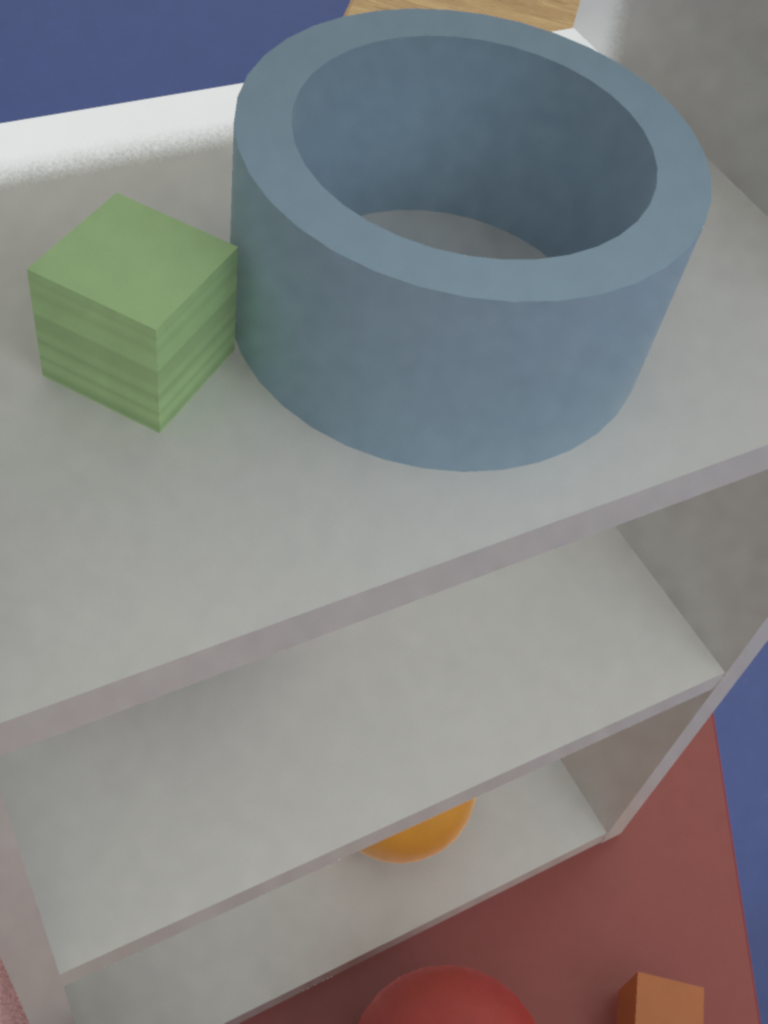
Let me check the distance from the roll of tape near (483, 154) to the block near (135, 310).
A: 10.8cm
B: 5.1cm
A
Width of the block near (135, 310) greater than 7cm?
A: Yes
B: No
B
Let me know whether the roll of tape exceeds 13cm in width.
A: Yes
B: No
B
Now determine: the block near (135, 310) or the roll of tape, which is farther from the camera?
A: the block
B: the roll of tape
B
